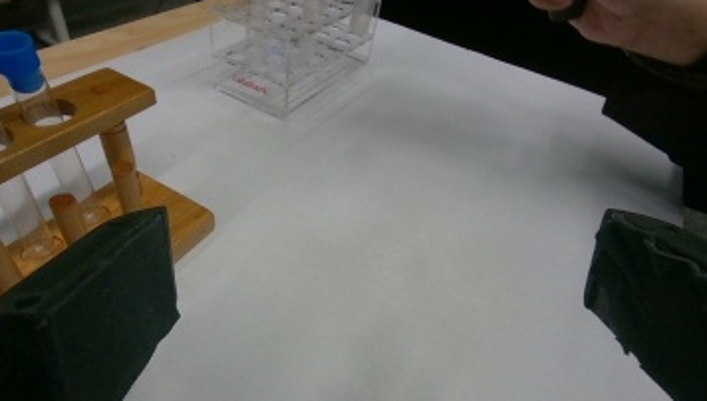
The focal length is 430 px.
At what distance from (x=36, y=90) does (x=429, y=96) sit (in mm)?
342

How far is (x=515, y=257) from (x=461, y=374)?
101mm

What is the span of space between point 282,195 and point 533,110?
290mm

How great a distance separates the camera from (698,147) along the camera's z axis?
0.339 meters

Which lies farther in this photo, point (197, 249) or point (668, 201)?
point (668, 201)

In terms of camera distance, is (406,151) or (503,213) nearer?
(503,213)

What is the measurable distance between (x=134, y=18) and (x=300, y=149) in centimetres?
193.9

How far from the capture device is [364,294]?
25.0 cm

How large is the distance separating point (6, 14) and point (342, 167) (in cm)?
205.1

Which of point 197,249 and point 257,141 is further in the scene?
point 257,141

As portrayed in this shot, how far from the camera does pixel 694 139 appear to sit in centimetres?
33.5

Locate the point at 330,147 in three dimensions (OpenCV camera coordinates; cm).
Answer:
(-1.9, -4.3, 35.1)

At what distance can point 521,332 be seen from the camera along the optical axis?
0.811 feet

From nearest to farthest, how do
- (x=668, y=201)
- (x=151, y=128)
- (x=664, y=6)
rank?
(x=664, y=6) < (x=151, y=128) < (x=668, y=201)

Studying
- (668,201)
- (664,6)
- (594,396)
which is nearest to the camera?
(594,396)

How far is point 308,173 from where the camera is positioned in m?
0.323

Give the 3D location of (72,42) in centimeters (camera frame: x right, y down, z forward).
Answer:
(-30.2, -17.0, 45.4)

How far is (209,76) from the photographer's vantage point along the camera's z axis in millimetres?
406

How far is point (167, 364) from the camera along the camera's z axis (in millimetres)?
202

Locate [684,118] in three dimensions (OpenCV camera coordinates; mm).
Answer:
(246, -61, 328)

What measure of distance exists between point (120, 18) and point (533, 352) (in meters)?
2.149

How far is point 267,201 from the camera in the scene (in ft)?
0.967

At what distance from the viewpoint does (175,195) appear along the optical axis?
0.864ft
